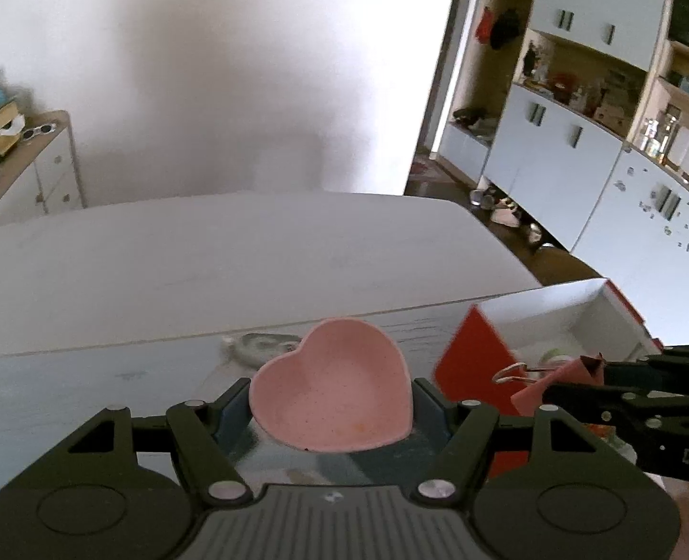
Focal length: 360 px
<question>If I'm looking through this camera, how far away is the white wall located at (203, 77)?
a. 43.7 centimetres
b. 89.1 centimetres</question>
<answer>b.</answer>
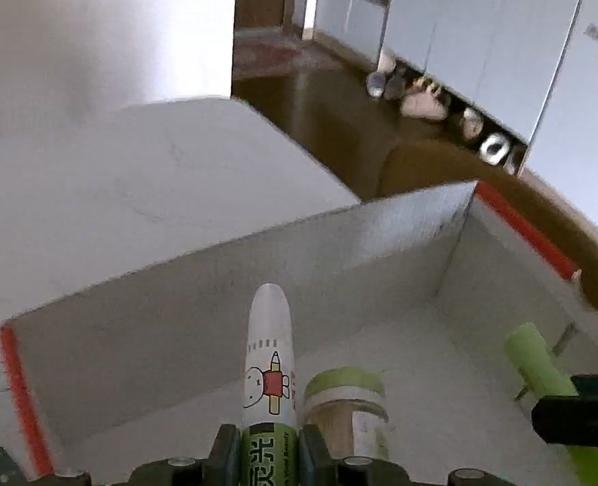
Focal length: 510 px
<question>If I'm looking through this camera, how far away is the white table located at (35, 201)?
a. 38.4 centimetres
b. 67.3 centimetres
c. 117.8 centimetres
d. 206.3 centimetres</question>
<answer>a.</answer>
